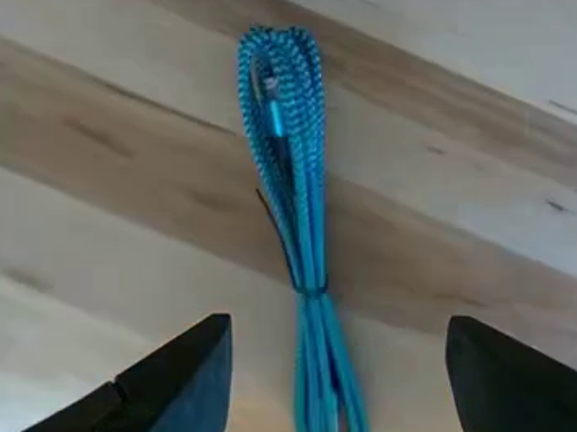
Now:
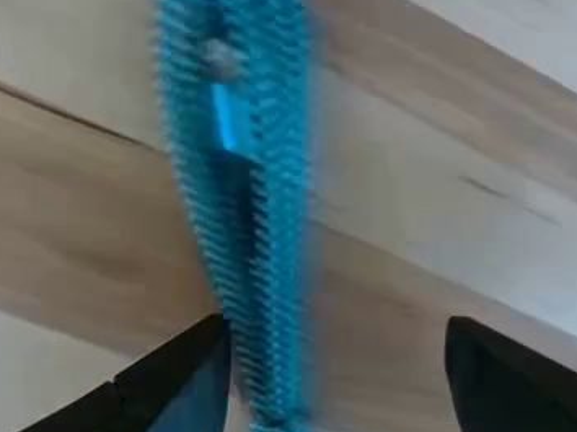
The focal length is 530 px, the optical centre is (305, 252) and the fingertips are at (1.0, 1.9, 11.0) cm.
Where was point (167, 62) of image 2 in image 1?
[245, 91]
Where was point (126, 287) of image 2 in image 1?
[226, 215]
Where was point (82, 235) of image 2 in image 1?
[201, 186]
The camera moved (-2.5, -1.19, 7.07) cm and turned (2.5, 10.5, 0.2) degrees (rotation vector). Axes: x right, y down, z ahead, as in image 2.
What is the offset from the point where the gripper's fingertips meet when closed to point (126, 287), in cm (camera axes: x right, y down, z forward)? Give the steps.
Match in image 1: (226, 215)
Lens distortion: small
With the camera's turn undone = (226, 215) rotated by (-2.5, -10.5, -0.2) degrees = (123, 238)
Parallax in y = 238 - 287 = -49 px
Pixels from centre = 238 - 252 = -14 px
Depth = (focal length · move down - pixels from centre · move ahead) / parallax = (530 · (-1.19) - (-14) · 7.07) / (-49) = (-630.7 - (-98.98)) / (-49) = -531.72 / (-49) = 10.9 cm
Right of the camera = (x - centre x) · depth / focal length = (126 - 305) · 10.9 / 530 = -3.7 cm
Down from the camera = (y - centre y) · depth / focal length = (287 - 252) · 10.9 / 530 = 0.7 cm
Offset = (right, down, depth) - fingertips = (-3.7, 0.7, 10.9) - (1.0, 1.9, 11.0) = (-4.7, -1.2, -0.1) cm
Between the fingers? maybe
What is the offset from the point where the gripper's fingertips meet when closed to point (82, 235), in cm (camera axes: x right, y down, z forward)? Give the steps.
Match in image 1: (201, 186)
Lens distortion: small
With the camera's turn undone = (201, 186) rotated by (-2.5, -10.5, -0.2) degrees = (96, 207)
Parallax in y = 207 - 235 = -28 px
Pixels from centre = 207 - 252 = -45 px
Depth = (focal length · move down - pixels from centre · move ahead) / parallax = (530 · (-1.19) - (-45) · 7.07) / (-28) = (-630.7 - (-318.15)) / (-28) = -312.55 / (-28) = 11.2 cm
Right of the camera = (x - centre x) · depth / focal length = (82 - 305) · 11.2 / 530 = -4.7 cm
Down from the camera = (y - centre y) · depth / focal length = (235 - 252) · 11.2 / 530 = -0.4 cm
Offset = (right, down, depth) - fingertips = (-4.7, -0.4, 11.2) - (1.0, 1.9, 11.0) = (-5.7, -2.3, 0.2) cm
Between the fingers? no
